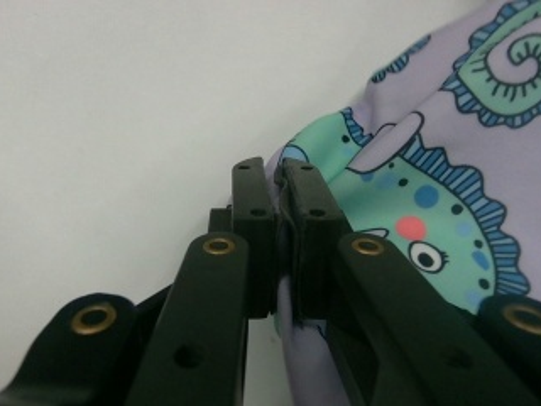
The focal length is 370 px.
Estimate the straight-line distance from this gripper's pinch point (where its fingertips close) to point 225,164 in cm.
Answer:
3.4

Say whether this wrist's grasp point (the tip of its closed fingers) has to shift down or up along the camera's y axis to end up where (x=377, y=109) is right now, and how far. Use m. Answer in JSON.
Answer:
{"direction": "up", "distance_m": 0.036}

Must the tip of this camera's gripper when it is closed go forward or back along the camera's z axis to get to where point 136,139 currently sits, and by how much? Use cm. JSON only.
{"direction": "forward", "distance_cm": 3.0}

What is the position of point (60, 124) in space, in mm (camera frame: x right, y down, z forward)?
(-89, -33, 149)

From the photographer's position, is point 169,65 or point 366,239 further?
point 169,65

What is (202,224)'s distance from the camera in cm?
12.4

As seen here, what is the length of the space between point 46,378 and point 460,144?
12.2cm

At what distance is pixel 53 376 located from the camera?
0.158ft

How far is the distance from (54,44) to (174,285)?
0.547 feet

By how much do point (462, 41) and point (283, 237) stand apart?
111 mm

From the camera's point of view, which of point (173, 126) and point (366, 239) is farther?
point (173, 126)

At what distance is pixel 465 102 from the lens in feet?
0.39

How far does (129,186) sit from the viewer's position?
133mm

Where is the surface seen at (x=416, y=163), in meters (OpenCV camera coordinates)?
(0.047, -0.013, 0.122)

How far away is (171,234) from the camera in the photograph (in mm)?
124

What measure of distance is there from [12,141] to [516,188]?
186 millimetres

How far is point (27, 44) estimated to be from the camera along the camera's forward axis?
0.17 m

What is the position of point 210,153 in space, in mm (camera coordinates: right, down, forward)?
(-23, -19, 137)

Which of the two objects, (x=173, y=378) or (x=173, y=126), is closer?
(x=173, y=378)

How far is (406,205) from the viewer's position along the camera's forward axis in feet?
0.39

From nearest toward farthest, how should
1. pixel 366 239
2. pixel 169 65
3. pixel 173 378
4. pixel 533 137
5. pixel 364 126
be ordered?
pixel 173 378, pixel 366 239, pixel 533 137, pixel 364 126, pixel 169 65

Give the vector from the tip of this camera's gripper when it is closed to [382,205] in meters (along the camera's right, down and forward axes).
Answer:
(0.034, -0.001, 0.009)

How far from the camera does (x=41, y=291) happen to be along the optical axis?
11.7 centimetres

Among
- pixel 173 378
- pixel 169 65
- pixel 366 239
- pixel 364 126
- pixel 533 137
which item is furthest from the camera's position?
pixel 169 65

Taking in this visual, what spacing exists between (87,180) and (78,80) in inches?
2.17

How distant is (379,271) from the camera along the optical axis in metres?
0.07

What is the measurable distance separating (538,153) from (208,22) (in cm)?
14.1
